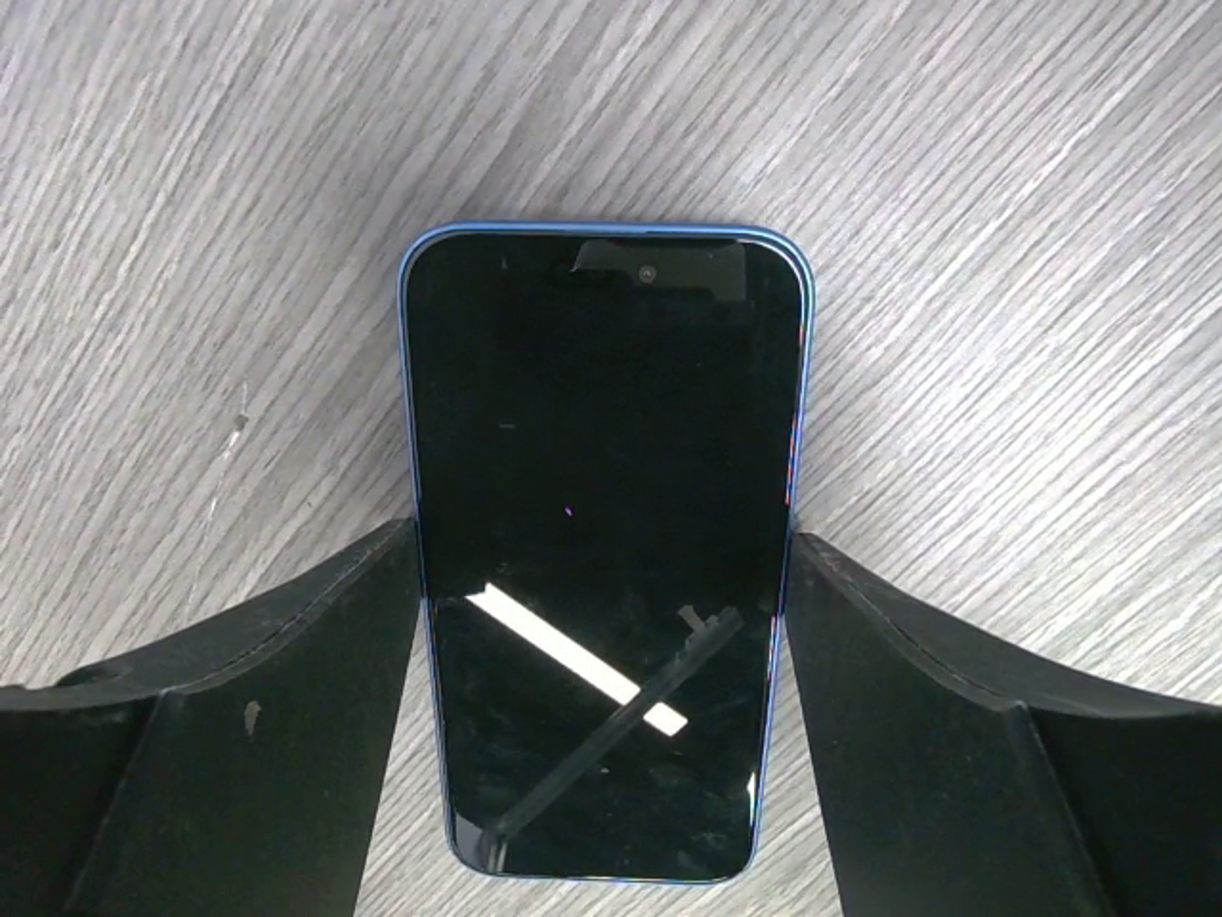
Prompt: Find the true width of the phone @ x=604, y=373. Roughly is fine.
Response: I'd say 7cm.

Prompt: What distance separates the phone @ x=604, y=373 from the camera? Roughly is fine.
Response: Around 13cm.

